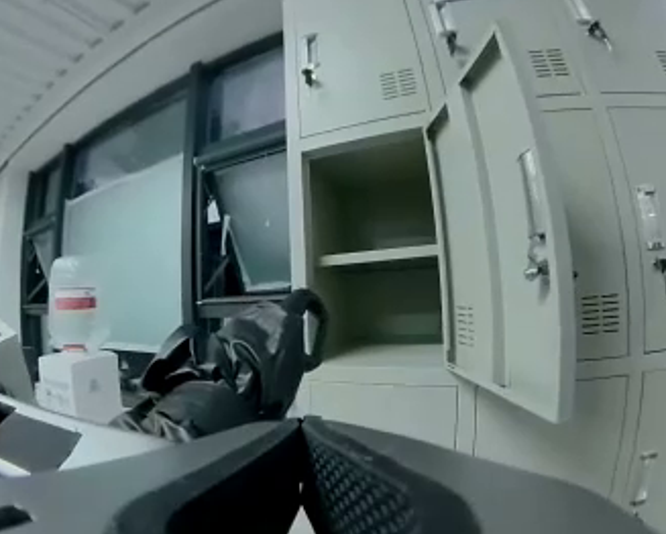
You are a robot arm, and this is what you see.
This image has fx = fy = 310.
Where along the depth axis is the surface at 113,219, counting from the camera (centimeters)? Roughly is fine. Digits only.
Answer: 190
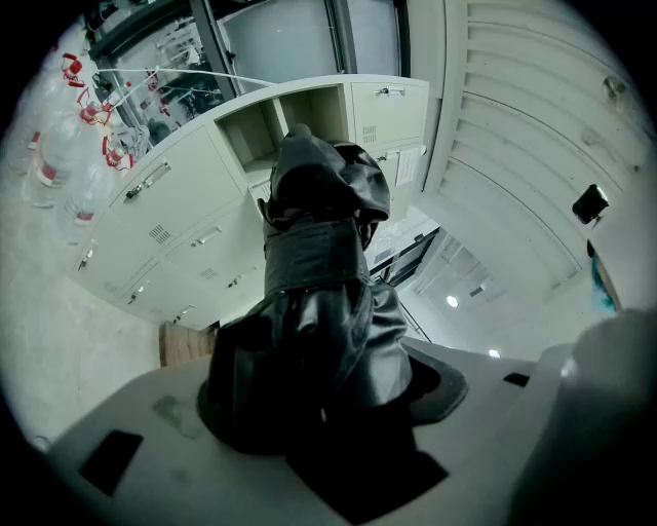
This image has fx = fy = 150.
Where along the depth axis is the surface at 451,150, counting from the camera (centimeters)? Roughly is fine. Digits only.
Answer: 121
